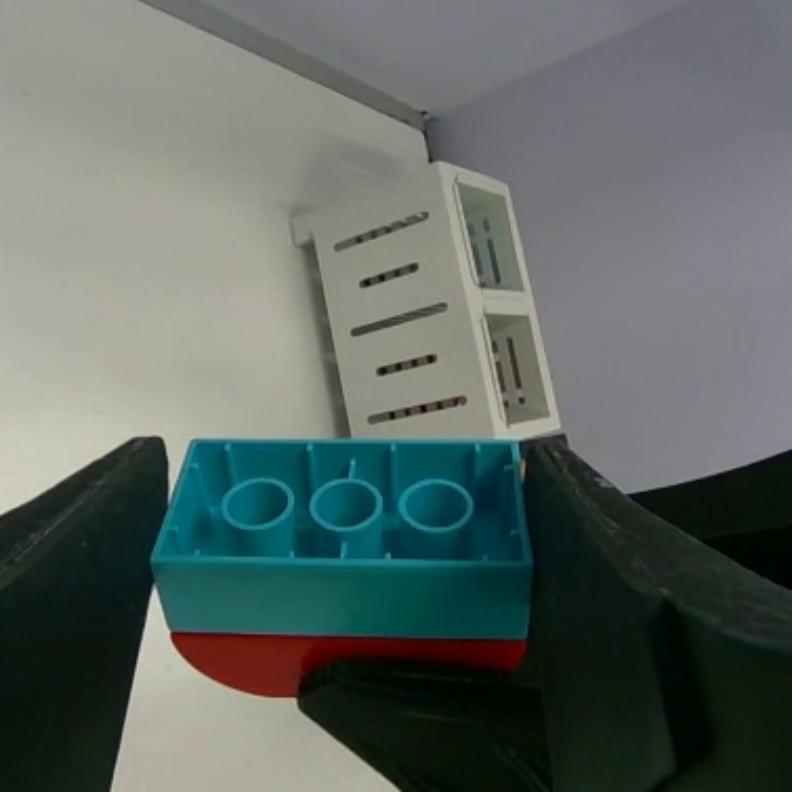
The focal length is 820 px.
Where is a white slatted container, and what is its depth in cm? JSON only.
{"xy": [431, 320], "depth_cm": 53.6}
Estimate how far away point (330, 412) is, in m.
0.59
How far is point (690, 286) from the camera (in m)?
0.71
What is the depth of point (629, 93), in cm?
74.3
